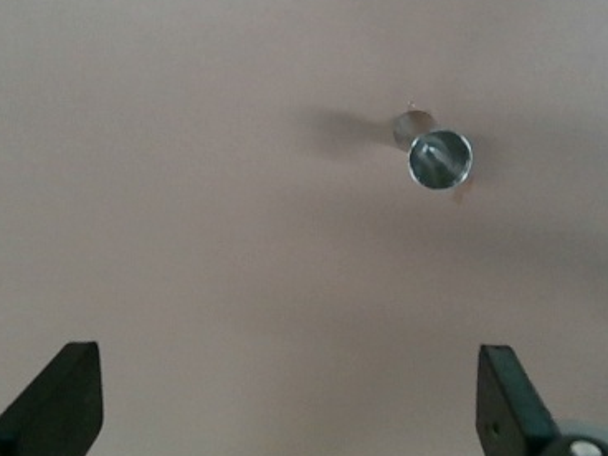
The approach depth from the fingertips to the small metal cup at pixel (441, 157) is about 31.9cm.
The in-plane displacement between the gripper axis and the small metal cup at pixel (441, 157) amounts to 9.4cm to the right and 2.2cm up.
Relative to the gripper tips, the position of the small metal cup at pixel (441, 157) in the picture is higher.
